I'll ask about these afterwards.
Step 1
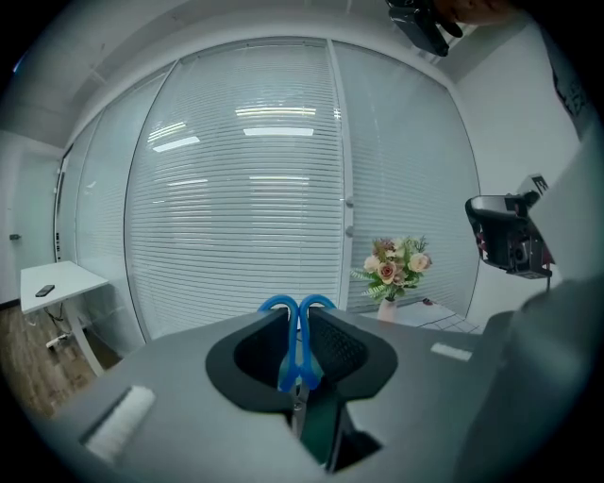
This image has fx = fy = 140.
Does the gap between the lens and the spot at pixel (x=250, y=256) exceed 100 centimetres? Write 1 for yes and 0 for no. 0
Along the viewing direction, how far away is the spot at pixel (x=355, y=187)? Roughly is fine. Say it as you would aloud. Fifty-one centimetres
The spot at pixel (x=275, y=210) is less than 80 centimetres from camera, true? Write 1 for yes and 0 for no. 1
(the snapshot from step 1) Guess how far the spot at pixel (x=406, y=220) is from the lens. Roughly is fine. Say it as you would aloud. Fifty-three centimetres
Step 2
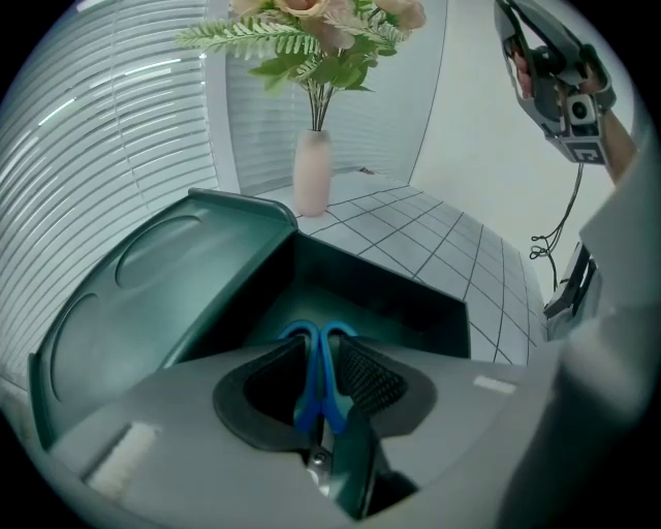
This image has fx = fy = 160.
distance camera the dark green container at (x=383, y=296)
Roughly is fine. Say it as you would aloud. Twelve centimetres
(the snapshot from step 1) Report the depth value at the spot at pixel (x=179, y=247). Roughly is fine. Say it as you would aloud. Forty-nine centimetres
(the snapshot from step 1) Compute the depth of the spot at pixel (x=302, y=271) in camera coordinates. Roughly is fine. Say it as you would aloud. Fifty-two centimetres
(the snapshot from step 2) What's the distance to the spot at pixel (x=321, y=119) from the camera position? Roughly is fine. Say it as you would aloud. Fifteen centimetres
